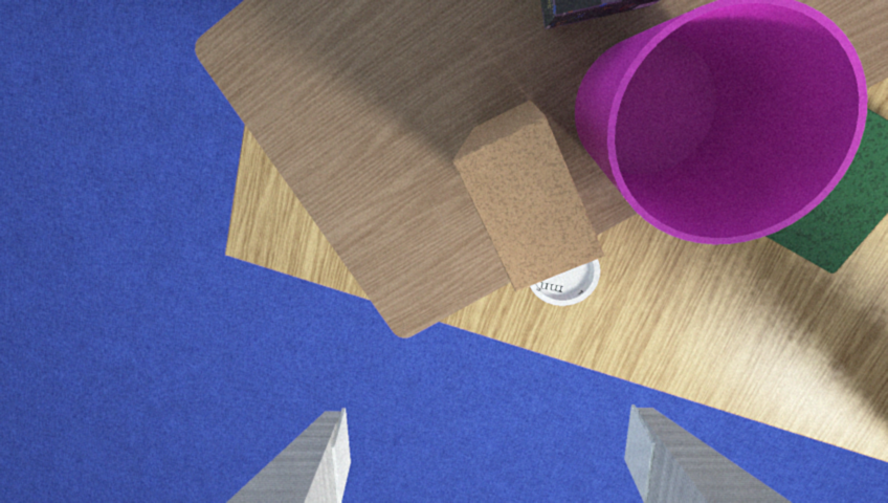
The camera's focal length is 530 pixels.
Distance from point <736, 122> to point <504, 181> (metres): 0.21 m
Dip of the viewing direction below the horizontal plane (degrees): 71 degrees
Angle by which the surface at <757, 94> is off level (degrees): 89 degrees
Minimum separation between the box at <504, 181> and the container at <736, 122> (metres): 0.02 m
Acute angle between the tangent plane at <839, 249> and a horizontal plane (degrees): 0 degrees
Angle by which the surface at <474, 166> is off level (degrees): 0 degrees
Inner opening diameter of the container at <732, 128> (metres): 0.11 m
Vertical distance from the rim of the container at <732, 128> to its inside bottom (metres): 0.17 m
